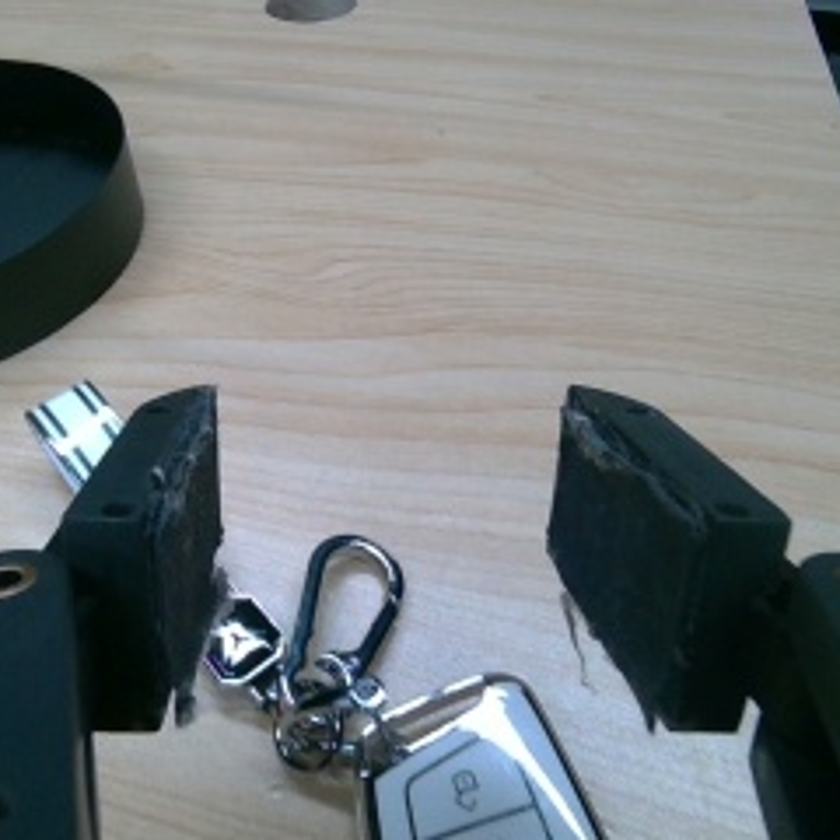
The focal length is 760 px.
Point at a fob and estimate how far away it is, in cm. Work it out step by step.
Position in the image: (467, 771)
Edge pixels: (362, 757), (565, 757)
Apparent span = 565 - 362 = 203 px
Actual span ≈ 3.4 cm
Depth = focal length × actual span / apparent span = 760 × 3.4 / 203 = 12.7 cm
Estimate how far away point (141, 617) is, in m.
0.074
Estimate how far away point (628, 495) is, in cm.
8.5
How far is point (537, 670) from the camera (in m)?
0.155
